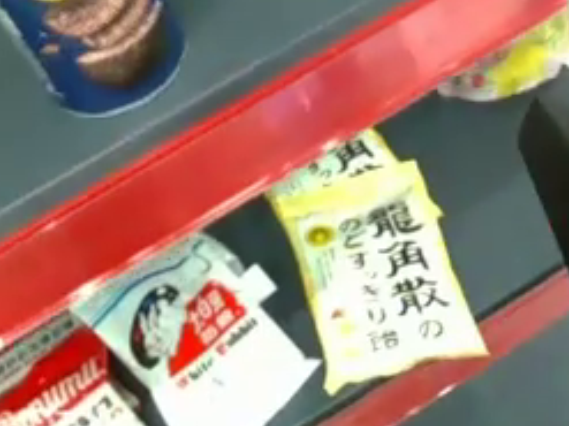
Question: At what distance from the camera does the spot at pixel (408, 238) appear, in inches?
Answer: 27.5 in

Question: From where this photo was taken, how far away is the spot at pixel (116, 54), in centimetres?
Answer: 28.4 cm

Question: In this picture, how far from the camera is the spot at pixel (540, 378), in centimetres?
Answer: 105.2 cm

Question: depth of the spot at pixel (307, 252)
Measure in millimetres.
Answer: 710 mm

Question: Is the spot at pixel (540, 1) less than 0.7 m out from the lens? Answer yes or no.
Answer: yes

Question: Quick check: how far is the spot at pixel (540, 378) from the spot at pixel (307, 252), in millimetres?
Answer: 489 mm

